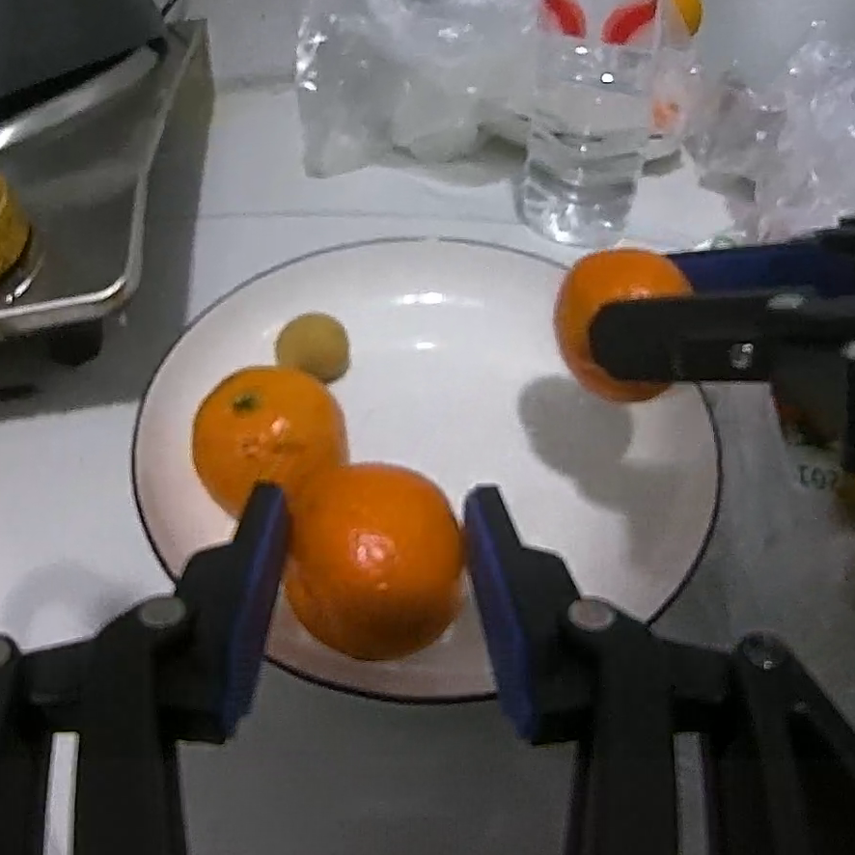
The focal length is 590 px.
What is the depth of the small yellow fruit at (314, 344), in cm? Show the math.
Physical span: about 2.6 cm
Edges: (281, 331), (350, 358)
Apparent span = sqrt((350 - 281)^2 + (358 - 331)^2) = 74 px
Distance from the camera = focal length * physical span / apparent span = 590 * 2.6 / 74 = 20.7 cm
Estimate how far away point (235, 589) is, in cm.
8.4
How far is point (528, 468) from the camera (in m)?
0.182
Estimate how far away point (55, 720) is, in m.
0.062
